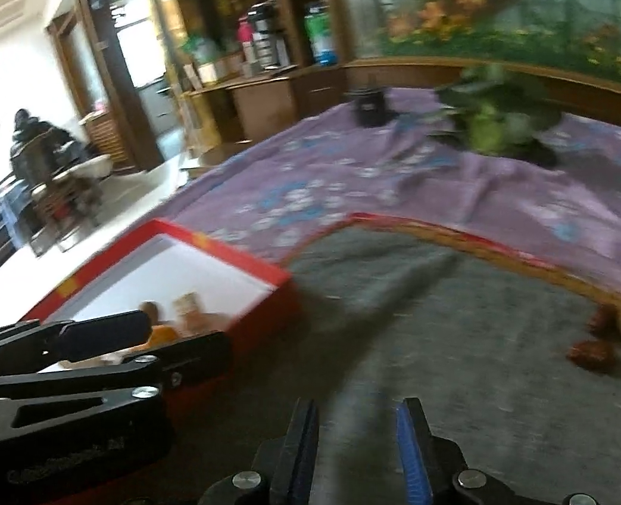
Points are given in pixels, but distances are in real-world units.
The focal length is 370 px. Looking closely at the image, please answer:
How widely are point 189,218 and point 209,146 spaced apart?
6.453ft

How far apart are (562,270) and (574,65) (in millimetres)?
1167

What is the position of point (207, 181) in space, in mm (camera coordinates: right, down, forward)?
(-151, -107, 521)

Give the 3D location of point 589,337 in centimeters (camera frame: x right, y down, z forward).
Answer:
(17.2, 4.6, 17.5)

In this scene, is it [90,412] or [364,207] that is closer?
[90,412]

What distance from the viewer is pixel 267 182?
475 millimetres

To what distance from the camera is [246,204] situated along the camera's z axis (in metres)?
0.436

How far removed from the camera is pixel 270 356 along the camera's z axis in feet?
0.747

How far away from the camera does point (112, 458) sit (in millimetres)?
72

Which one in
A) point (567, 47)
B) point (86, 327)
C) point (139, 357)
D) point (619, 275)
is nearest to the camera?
point (139, 357)

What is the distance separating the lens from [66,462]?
0.062m

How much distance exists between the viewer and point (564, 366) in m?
0.167

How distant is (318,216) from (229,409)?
22.0 cm

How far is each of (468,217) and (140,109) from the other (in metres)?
3.934

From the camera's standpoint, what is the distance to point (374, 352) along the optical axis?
213 mm

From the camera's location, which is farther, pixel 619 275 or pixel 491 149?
pixel 491 149

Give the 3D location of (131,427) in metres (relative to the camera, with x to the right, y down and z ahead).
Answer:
(-0.046, 0.041, 0.077)

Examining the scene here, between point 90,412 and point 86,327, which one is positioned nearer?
point 90,412

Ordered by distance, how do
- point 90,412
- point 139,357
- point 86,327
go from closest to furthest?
1. point 90,412
2. point 139,357
3. point 86,327

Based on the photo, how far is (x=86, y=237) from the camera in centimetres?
270.5

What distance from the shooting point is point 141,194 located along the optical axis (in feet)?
10.095

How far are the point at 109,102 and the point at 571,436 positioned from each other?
422.3 centimetres

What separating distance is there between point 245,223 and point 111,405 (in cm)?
32.9
